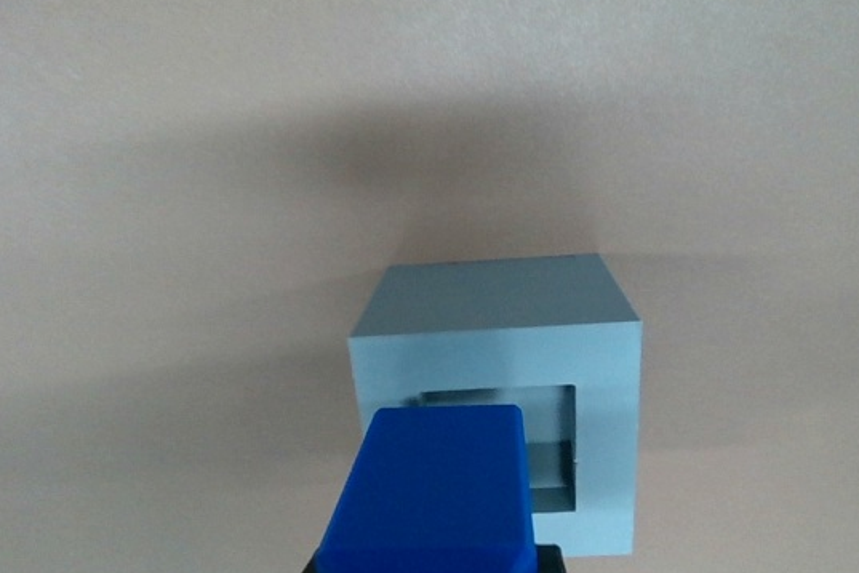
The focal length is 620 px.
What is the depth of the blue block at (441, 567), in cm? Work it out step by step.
True size: about 4.5 cm
Opposite edges: (317, 571), (534, 565)
Size in pixels = sqrt((534 - 317)^2 + (571 - 565)^2) = 217 px
Distance = focal length * true size / size in pixels = 620 * 4.5 / 217 = 12.9 cm
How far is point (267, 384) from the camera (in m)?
0.289
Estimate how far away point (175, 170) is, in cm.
25.1
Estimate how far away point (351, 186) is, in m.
0.253
